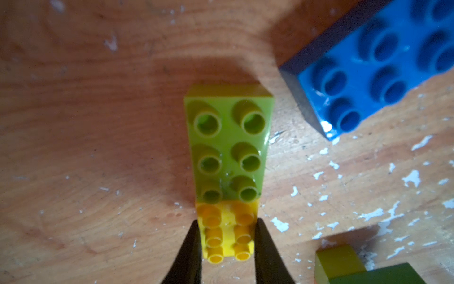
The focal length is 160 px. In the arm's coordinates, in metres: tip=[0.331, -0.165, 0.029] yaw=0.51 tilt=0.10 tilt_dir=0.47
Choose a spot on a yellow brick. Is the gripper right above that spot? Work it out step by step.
Yellow brick: at (227, 231)
Going straight down, the gripper lands at: (229, 228)
Gap right in the image ≈ -0.001 m
Gap up in the image ≈ 0.004 m
Image right, in the arm's axes = (cos(yaw), sin(yaw)) = (cos(0.51), sin(0.51)) = (0.873, 0.488)
Image up, in the arm's axes = (-sin(yaw), cos(yaw)) = (-0.488, 0.873)
Move = gap right × image right + gap up × image up = -0.001 × (0.873, 0.488) + 0.004 × (-0.488, 0.873) = (-0.003, 0.003) m
New position = tip + move = (0.331, -0.165) + (-0.003, 0.003) = (0.328, -0.162) m
Length of the move = √((-0.003)² + 0.003²) = 0.004 m
Lined up (within 0.02 m)? 0.004 < 0.02, so yes
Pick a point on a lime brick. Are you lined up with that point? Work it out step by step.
Lime brick: at (228, 142)
Going straight down, the gripper lands at: (229, 228)
Gap right in the image ≈ -0.001 m
Gap up in the image ≈ 0.058 m
Image right, in the arm's axes = (cos(yaw), sin(yaw)) = (cos(0.51), sin(0.51)) = (0.873, 0.488)
Image up, in the arm's axes = (-sin(yaw), cos(yaw)) = (-0.488, 0.873)
Move = gap right × image right + gap up × image up = -0.001 × (0.873, 0.488) + 0.058 × (-0.488, 0.873) = (-0.029, 0.050) m
New position = tip + move = (0.331, -0.165) + (-0.029, 0.050) = (0.302, -0.115) m
Length of the move = √((-0.029)² + 0.050²) = 0.058 m
Lined up (within 0.02 m)? 0.058 ≥ 0.02, so no
